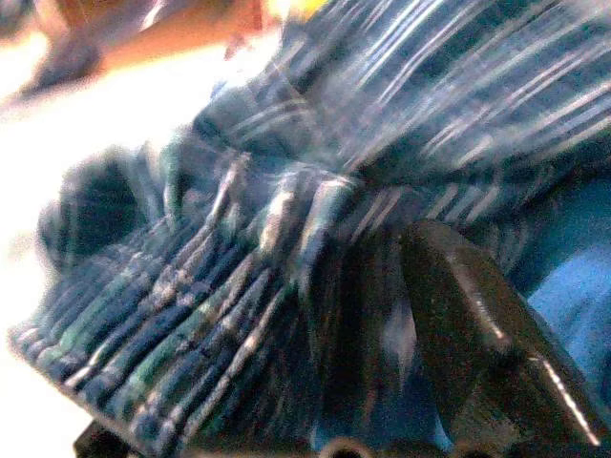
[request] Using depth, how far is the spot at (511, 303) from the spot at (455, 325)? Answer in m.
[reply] That's roughly 0.010 meters.
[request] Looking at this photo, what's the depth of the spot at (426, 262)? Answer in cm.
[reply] I'd estimate 7.7 centimeters.
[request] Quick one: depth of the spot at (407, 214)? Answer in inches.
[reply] About 4.3 inches.
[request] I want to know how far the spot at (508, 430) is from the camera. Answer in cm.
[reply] Roughly 5.9 centimeters.
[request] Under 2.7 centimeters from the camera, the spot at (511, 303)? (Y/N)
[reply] N.
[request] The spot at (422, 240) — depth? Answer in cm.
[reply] Close to 8.0 centimeters.
